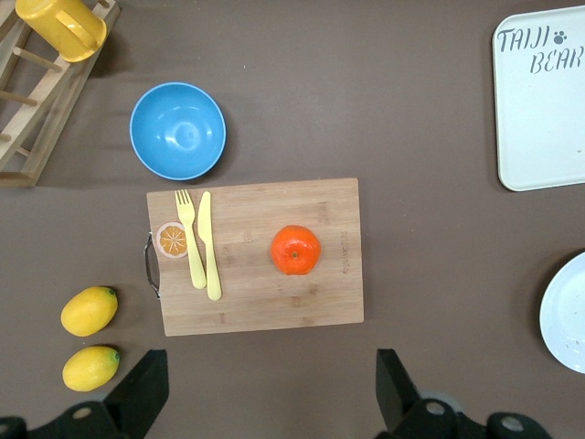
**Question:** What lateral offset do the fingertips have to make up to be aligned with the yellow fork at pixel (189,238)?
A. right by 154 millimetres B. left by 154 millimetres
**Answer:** B

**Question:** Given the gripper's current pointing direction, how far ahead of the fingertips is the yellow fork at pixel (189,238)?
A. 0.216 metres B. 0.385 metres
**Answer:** B

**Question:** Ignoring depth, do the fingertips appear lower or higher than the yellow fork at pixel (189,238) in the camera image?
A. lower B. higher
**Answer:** A

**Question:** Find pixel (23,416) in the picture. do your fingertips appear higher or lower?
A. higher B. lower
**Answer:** A

